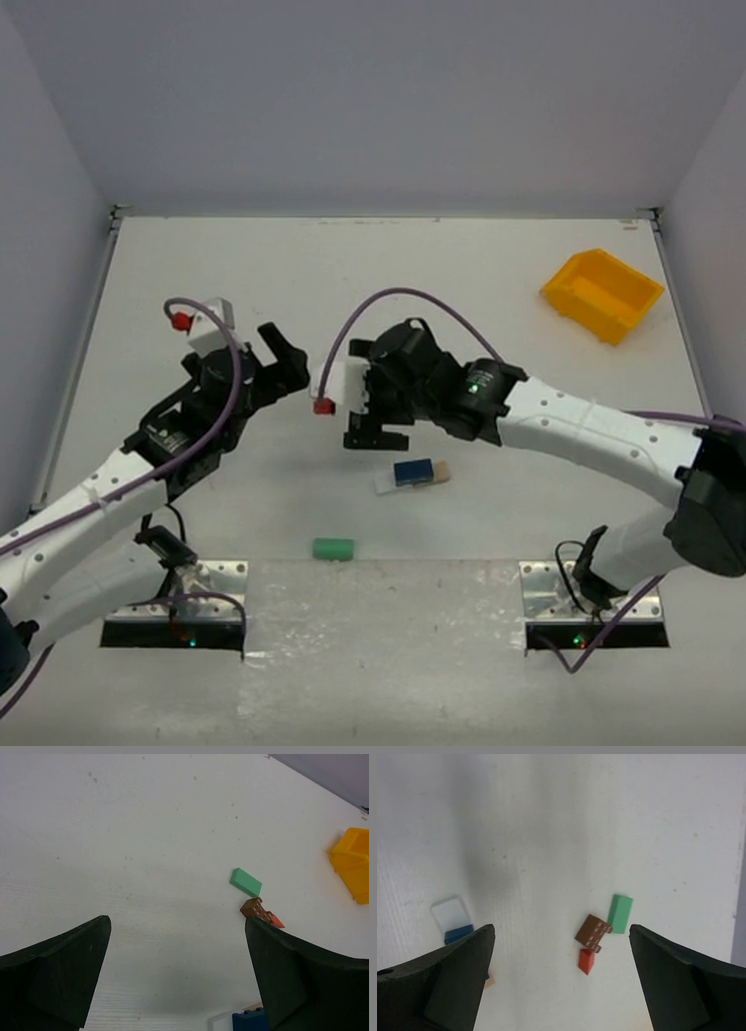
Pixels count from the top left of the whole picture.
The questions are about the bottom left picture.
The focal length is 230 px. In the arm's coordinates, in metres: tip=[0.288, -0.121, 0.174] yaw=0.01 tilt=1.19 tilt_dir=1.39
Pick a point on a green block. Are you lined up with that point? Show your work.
Green block: at (246, 881)
Where the gripper would land if lowered straight down: (124, 948)
Error right in the picture: about 0.205 m
Error up in the picture: about 0.122 m
Picture right, in the arm's axes = (cos(yaw), sin(yaw)) = (cos(0.01), sin(0.01)) = (1.000, 0.010)
Picture up, in the arm's axes = (-sin(yaw), cos(yaw)) = (-0.010, 1.000)
Move = error right * picture right + error up * picture up = 0.205 * (1.000, 0.010) + 0.122 * (-0.010, 1.000) = (0.204, 0.124) m
Target = tip + move = (0.288, -0.121) + (0.204, 0.124) = (0.492, 0.003) m
Distance to move = sqrt(0.204^2 + 0.124^2) = 0.239 m
Lined up (within 0.02 m)? 0.239 >= 0.02, so no
